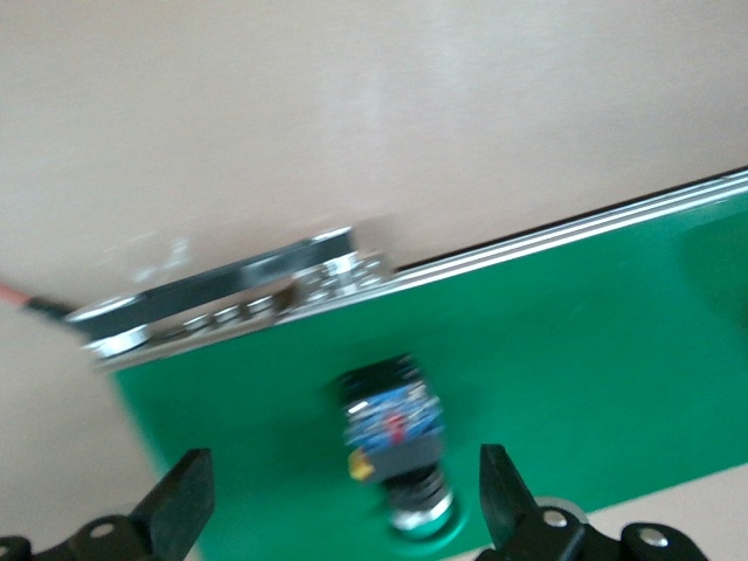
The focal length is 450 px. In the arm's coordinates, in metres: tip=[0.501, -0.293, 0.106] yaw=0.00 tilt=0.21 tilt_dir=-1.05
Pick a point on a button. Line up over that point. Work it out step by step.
Button: pixel (394, 435)
Going straight down, the gripper lands at: (345, 410)
Offset right in the image ≈ 0.021 m
Offset up in the image ≈ -0.013 m
Image right, in the arm's axes = (cos(yaw), sin(yaw)) = (cos(0.00), sin(0.00)) = (1.000, 0.000)
Image up, in the arm's axes = (-sin(yaw), cos(yaw)) = (0.000, 1.000)
Move = offset right · image right + offset up · image up = 0.021 · (1.000, 0.000) + (-0.013) · (0.000, 1.000) = (0.021, -0.013) m
New position = tip + move = (0.501, -0.293) + (0.021, -0.013) = (0.522, -0.306) m
Distance to move = √(0.021² + (-0.013)²) = 0.025 m
Lined up before the move (within 0.02 m)? 0.025 ≥ 0.02, so no
